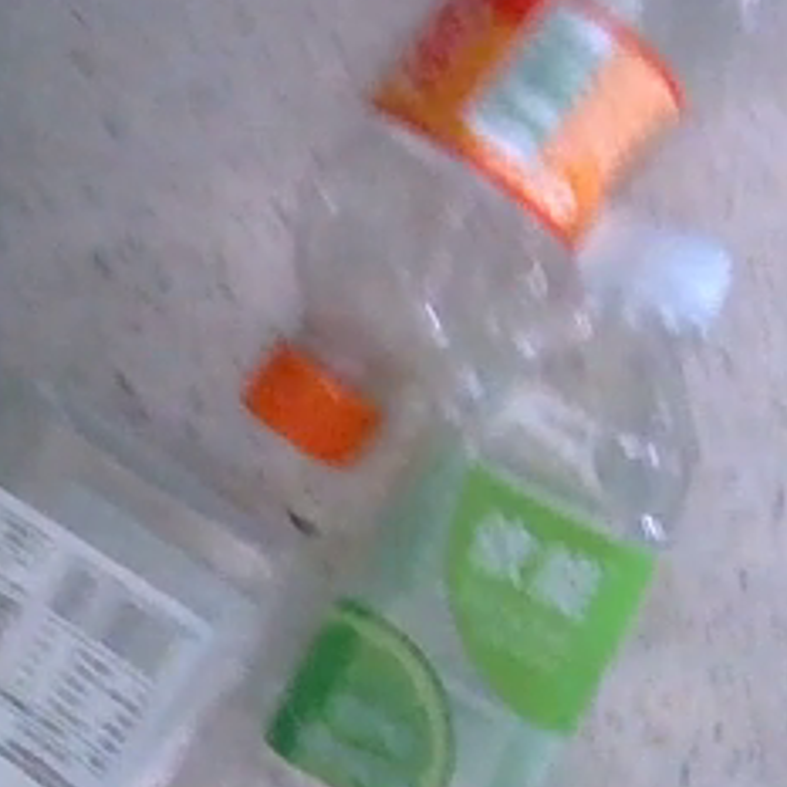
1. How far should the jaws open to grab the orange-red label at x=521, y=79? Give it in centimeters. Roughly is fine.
5 cm.
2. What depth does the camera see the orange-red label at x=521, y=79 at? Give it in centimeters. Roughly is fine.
27 cm.
